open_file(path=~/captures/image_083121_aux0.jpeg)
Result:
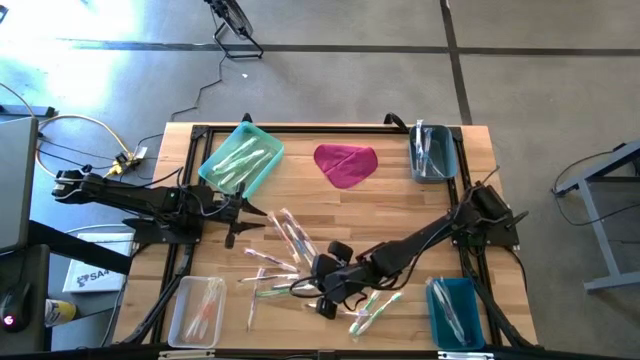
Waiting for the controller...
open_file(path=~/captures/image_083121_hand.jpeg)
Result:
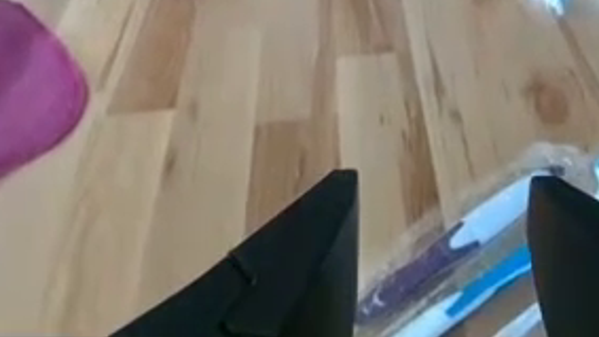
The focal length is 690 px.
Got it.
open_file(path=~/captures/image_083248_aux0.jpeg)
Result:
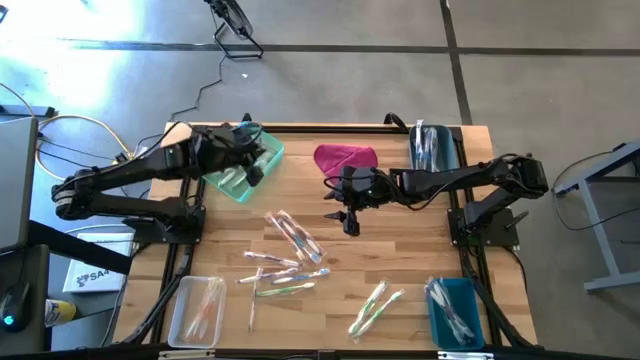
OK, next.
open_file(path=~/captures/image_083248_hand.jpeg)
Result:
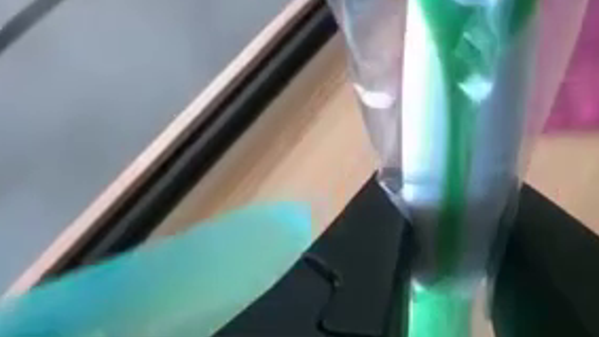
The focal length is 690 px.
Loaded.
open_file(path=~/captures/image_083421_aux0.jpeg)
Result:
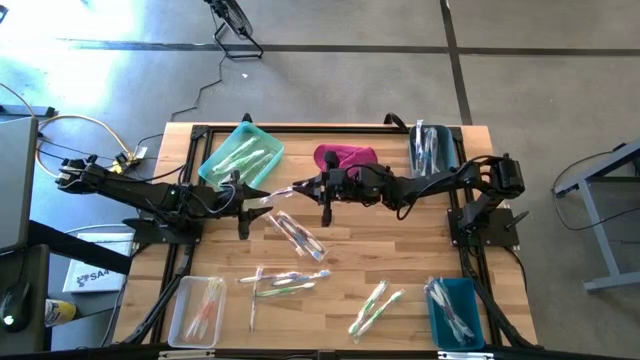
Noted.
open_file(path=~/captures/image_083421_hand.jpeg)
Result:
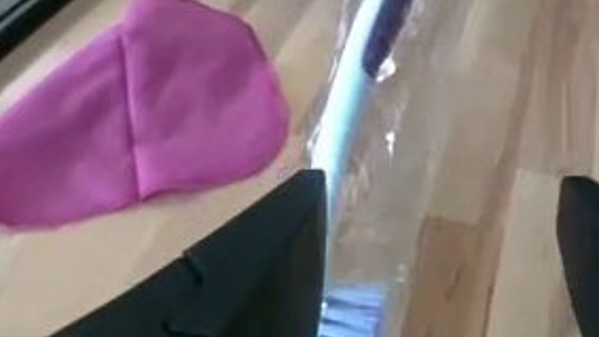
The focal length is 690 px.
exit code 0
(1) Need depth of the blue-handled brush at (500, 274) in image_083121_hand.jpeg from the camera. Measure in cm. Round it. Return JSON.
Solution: {"result_cm": 27}
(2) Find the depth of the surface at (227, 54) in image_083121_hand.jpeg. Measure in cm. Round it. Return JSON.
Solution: {"result_cm": 41}
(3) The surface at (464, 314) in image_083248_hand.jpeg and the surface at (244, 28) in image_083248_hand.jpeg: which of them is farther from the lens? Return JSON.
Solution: {"result": "surface at (244, 28) in image_083248_hand.jpeg"}
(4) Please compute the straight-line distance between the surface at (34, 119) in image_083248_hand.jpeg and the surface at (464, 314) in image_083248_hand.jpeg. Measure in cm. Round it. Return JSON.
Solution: {"result_cm": 169}
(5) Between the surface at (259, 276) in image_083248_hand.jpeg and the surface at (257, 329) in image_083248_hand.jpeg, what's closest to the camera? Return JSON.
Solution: {"result": "surface at (257, 329) in image_083248_hand.jpeg"}
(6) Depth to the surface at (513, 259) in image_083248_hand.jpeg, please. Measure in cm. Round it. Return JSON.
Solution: {"result_cm": 8}
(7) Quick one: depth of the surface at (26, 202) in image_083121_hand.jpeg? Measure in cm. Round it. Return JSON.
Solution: {"result_cm": 35}
